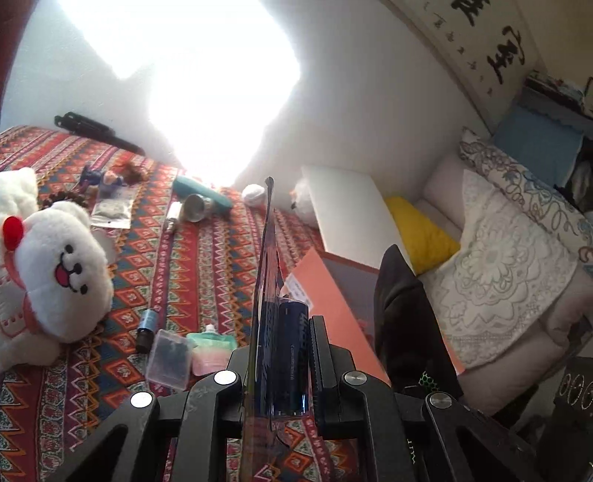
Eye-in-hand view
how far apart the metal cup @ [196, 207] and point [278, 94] ~48.2 centimetres
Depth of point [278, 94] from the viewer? Around 68.8 centimetres.
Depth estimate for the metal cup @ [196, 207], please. The camera is 52.0 centimetres from the metal cup @ [196, 207].
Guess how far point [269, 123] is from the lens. Approximately 74.7 centimetres.
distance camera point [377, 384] Roughly 6.8 centimetres.
